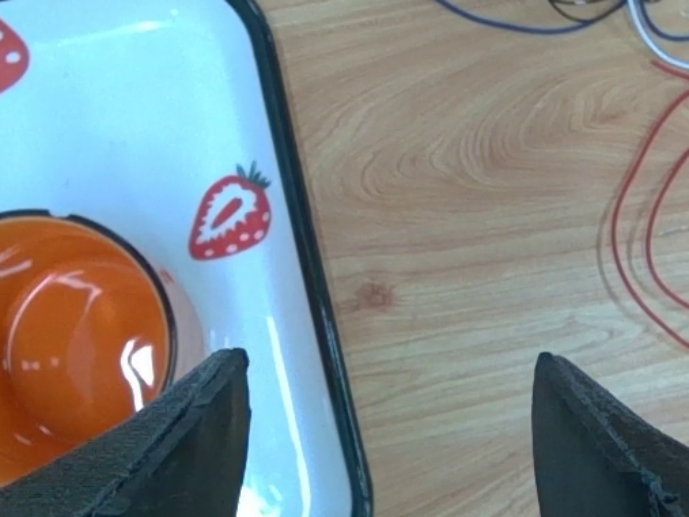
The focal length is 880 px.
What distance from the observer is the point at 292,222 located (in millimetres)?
359

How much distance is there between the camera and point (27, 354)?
351mm

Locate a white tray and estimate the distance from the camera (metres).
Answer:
(125, 97), 0.370 metres

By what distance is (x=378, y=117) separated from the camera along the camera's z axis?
0.37 meters

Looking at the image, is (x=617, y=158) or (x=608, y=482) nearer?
(x=608, y=482)

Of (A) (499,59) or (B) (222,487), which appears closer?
(B) (222,487)

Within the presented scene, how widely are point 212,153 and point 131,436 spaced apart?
273 mm

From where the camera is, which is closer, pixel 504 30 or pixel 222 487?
pixel 222 487

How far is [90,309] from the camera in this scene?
0.35m

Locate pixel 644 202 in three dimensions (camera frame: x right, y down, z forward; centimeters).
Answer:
(12.9, -2.4, 37.1)

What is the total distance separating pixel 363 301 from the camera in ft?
1.20

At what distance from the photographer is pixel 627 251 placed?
0.37m

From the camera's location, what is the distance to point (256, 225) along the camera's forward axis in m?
0.36

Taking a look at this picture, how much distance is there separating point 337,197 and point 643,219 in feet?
0.43

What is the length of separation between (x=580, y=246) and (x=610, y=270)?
0.63 inches

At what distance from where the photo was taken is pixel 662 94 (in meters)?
0.38

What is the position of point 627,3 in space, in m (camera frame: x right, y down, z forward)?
(0.124, -0.112, 0.380)

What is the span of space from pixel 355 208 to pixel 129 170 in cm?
9.4
